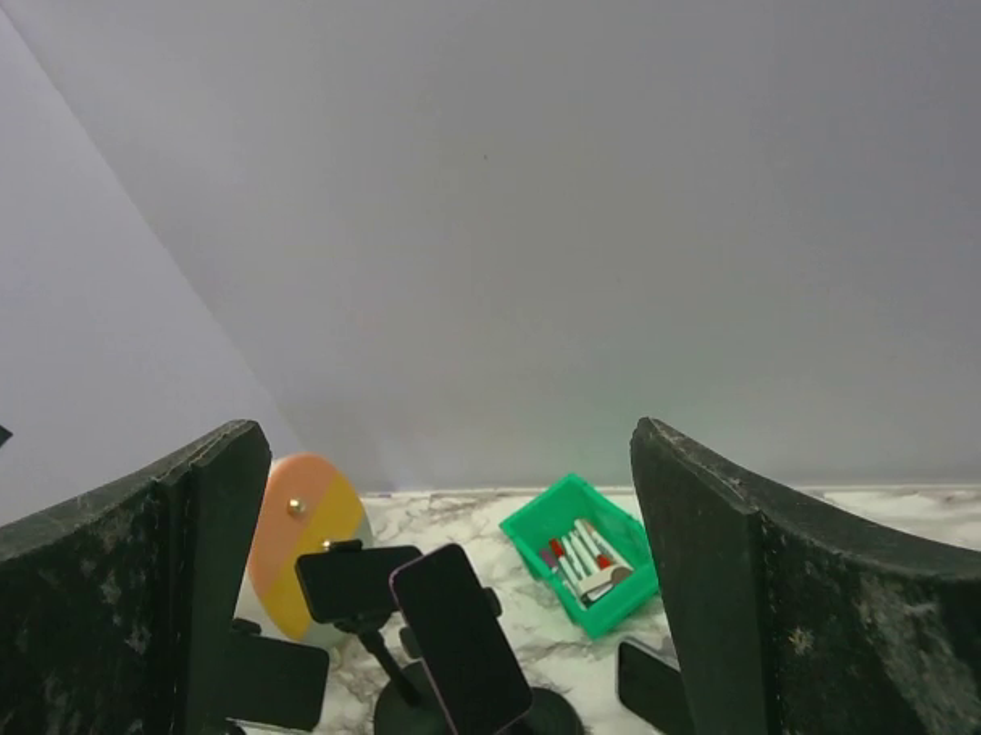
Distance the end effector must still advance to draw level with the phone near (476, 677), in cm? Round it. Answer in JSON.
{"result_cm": 5}
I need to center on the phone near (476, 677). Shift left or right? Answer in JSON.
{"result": "right"}
